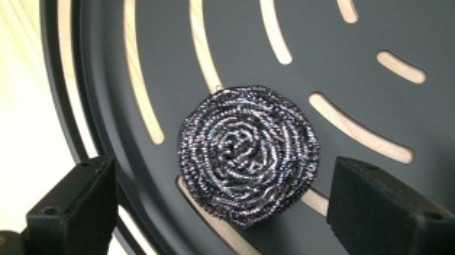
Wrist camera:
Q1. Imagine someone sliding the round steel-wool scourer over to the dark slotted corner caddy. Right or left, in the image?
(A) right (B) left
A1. A

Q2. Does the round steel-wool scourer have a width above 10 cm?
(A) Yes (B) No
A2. B

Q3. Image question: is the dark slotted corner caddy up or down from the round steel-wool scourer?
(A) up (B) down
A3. A

